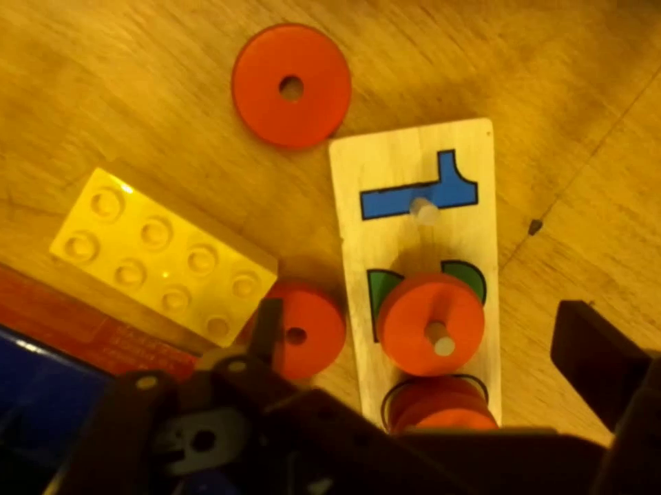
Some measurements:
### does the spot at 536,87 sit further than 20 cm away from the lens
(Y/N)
N

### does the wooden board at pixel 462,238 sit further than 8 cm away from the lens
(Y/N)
Y

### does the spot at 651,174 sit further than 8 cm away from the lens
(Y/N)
Y

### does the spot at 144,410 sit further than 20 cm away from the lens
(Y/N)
N

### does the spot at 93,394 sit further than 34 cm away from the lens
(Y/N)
N

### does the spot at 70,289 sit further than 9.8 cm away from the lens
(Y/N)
Y

